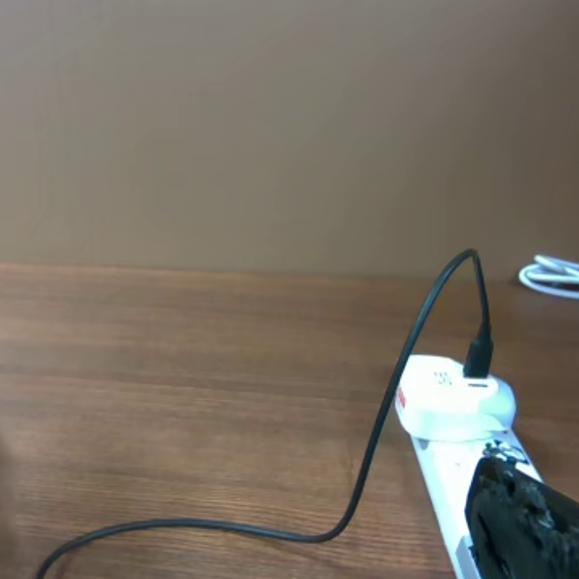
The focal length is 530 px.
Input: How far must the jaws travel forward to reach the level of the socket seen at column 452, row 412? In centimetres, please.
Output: Approx. 19.4cm.
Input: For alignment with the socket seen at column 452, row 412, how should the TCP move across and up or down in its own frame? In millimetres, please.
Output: It's 146mm right and 134mm down in the gripper's frame.
